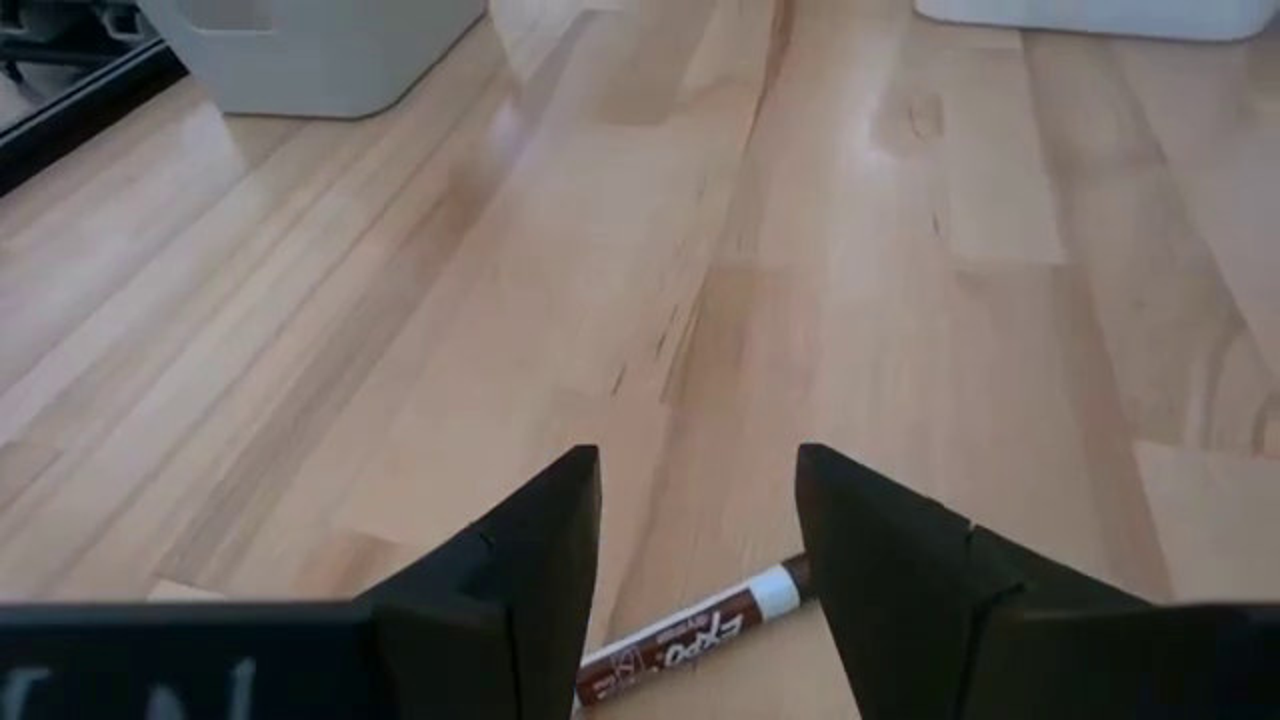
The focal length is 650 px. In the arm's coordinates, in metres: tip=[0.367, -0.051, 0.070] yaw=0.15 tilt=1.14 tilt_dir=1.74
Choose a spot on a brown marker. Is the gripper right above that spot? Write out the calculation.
Brown marker: pixel (757, 601)
Where the gripper would land: (701, 645)
Gap right in the image ~ 0.015 m
Gap up in the image ~ 0.011 m
Image right, in the arm's axes = (cos(yaw), sin(yaw)) = (cos(0.15), sin(0.15)) = (0.989, 0.149)
Image up, in the arm's axes = (-sin(yaw), cos(yaw)) = (-0.149, 0.989)
Move = gap right * image right + gap up * image up = 0.015 * (0.989, 0.149) + 0.011 * (-0.149, 0.989) = (0.013, 0.013) m
Target = tip + move = (0.367, -0.051) + (0.013, 0.013) = (0.380, -0.038) m
Length of the move = sqrt(0.013**2 + 0.013**2) = 0.018 m
Lined up (within 0.02 m)? 0.018 < 0.02, so yes
